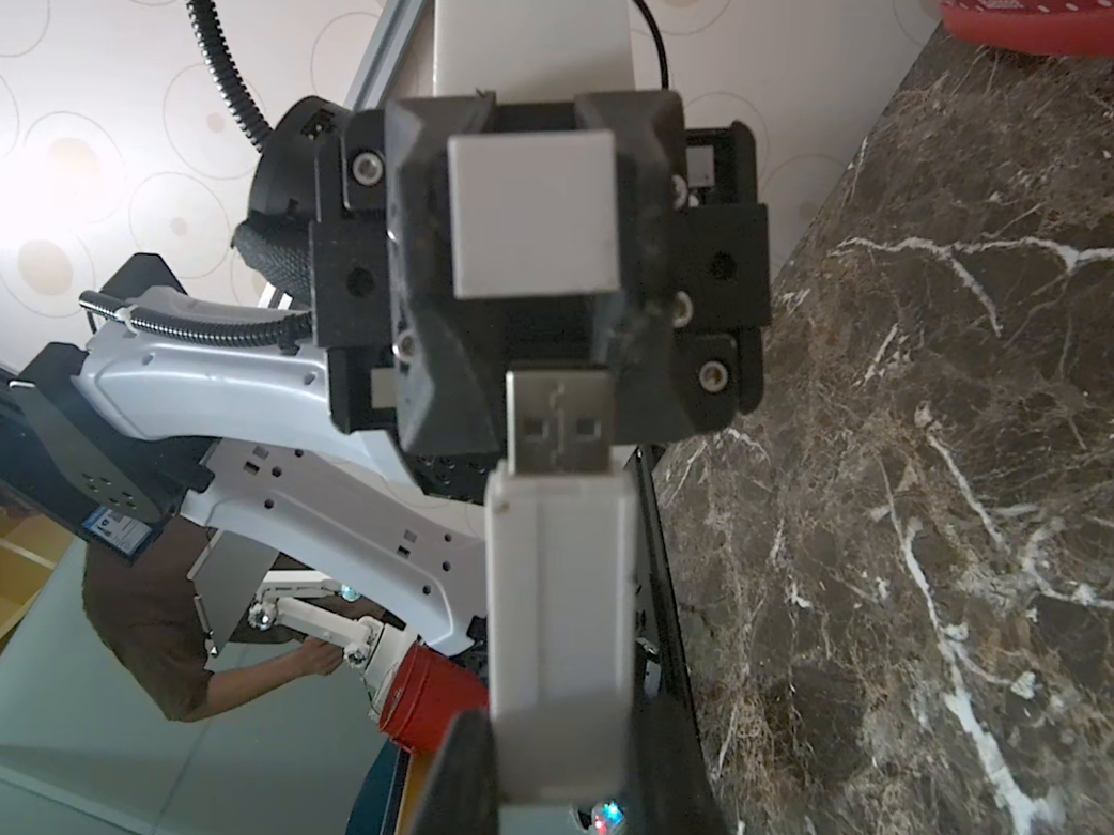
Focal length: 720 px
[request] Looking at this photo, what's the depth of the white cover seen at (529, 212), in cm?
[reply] 7.8 cm
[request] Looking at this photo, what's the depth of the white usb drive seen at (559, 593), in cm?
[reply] 8.6 cm
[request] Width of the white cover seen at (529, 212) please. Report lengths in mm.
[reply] 18 mm
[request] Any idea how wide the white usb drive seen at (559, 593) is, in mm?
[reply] 17 mm
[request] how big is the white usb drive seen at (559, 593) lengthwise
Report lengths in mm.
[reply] 51 mm
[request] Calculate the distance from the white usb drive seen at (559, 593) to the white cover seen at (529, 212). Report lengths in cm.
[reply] 4.3 cm
